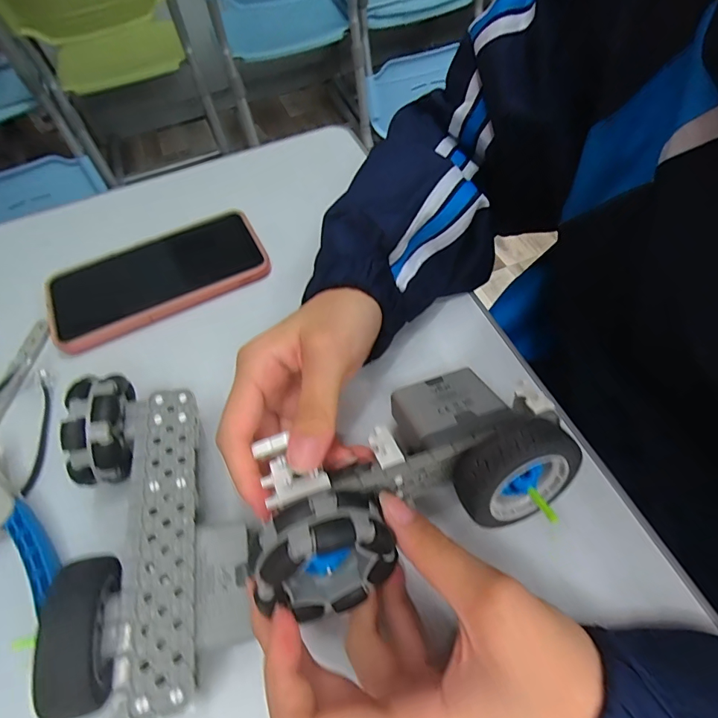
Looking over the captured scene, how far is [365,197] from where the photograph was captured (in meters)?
0.277

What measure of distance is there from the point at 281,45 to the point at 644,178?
125.6 centimetres

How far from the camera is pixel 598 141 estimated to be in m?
0.256

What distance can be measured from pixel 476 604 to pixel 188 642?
4.90 inches

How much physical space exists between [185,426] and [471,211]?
0.215m

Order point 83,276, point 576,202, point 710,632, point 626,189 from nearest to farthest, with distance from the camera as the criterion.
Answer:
point 710,632, point 626,189, point 576,202, point 83,276

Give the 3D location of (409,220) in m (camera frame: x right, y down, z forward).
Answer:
(0.029, -0.079, 0.245)

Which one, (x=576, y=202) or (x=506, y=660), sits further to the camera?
(x=576, y=202)

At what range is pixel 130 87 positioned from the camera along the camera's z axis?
49.83 inches

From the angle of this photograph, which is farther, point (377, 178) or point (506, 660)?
point (377, 178)

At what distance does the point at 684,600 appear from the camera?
0.205 meters

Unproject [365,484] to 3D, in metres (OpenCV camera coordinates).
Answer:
(0.003, 0.059, 0.202)

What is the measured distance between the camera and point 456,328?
1.018ft

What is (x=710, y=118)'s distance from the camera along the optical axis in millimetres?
196

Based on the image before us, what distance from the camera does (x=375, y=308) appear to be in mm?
239

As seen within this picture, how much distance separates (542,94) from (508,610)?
288mm

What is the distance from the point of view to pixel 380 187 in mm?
283

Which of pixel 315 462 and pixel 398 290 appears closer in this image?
pixel 315 462

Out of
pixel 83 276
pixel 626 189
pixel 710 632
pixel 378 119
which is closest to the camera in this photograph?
pixel 710 632

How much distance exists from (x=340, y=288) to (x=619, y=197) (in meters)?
0.189

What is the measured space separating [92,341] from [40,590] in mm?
166

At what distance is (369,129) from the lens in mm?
1442

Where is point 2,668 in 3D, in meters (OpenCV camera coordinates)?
(-0.188, 0.163, 0.226)
